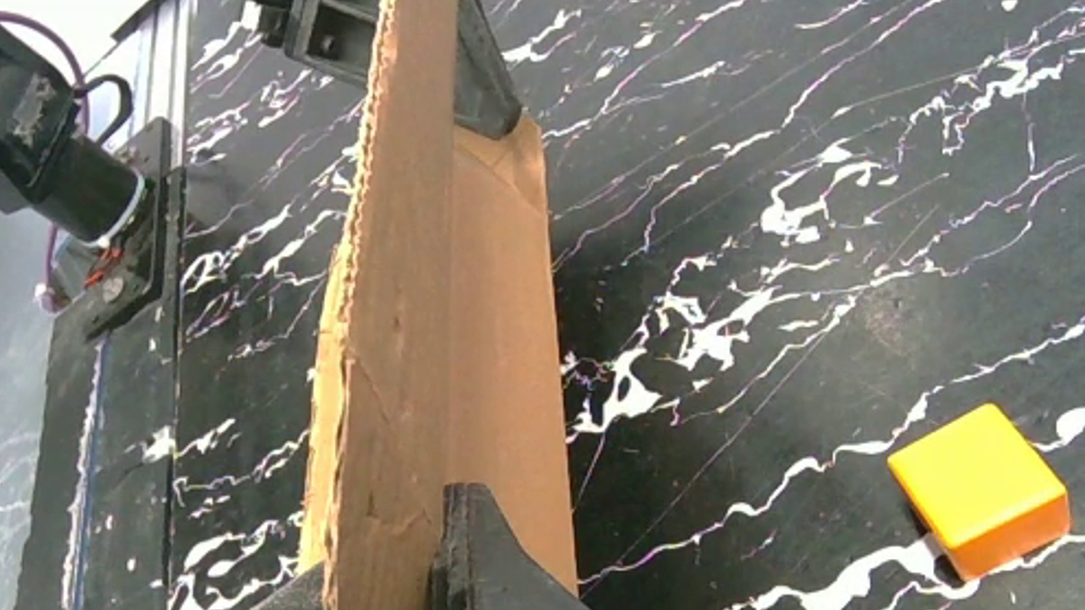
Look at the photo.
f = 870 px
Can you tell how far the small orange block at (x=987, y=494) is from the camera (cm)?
20.3cm
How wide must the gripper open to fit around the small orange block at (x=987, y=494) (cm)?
2.9cm
